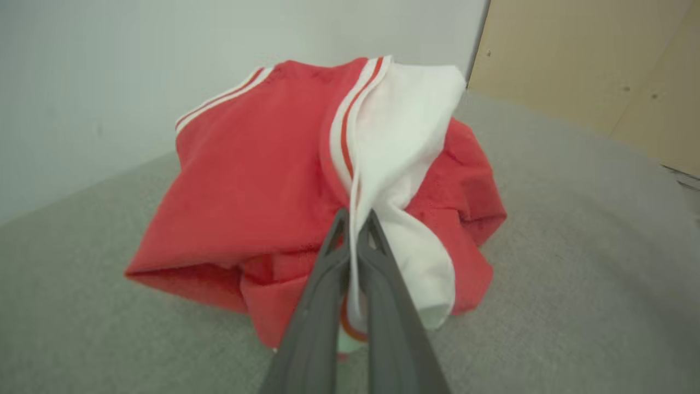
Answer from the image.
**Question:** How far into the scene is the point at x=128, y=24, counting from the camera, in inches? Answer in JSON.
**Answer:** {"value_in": 12.2}

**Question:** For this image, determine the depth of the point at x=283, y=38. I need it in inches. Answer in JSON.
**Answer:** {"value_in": 18.6}

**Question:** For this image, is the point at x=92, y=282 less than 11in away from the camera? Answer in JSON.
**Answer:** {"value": true}

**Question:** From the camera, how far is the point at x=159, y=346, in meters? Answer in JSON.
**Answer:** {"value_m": 0.134}

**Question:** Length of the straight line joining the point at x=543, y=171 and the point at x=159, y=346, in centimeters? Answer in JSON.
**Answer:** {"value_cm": 38.5}

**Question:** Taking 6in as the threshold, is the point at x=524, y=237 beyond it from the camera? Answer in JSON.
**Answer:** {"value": true}

